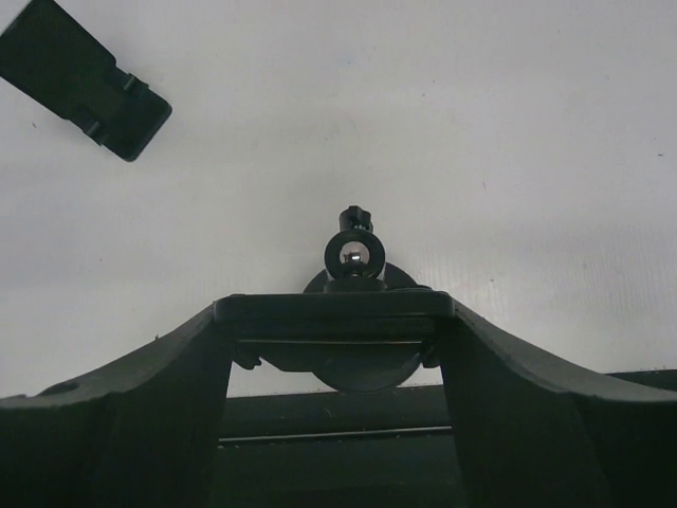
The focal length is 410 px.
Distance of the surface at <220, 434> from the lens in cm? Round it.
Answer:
I'd say 35 cm.
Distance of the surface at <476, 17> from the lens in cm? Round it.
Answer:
I'd say 39 cm.
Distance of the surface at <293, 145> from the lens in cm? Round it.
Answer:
I'd say 38 cm.
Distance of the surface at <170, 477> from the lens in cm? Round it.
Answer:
I'd say 9 cm.
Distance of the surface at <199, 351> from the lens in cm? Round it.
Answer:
I'd say 11 cm.
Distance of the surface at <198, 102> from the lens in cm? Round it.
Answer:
I'd say 40 cm.
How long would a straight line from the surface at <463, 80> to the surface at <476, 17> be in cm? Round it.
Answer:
Straight line: 7 cm.
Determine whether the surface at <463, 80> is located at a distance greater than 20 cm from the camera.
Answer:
yep
